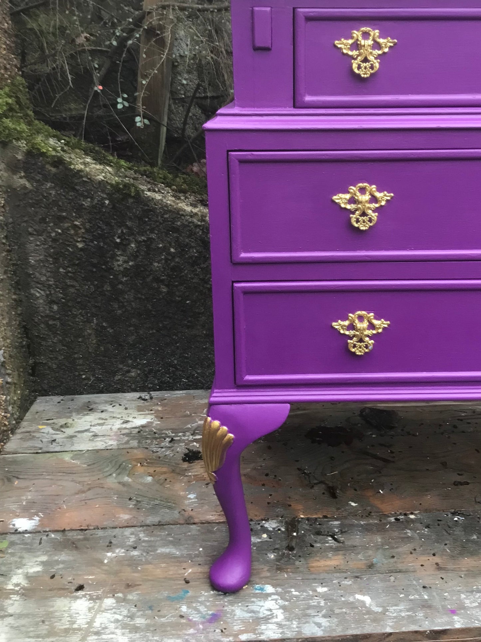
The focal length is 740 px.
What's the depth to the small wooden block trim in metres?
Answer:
1.060 m
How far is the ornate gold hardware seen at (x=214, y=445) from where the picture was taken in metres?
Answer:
1.182 m
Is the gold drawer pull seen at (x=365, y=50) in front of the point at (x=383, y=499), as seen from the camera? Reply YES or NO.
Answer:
YES
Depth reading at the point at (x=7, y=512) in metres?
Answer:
1.408 m
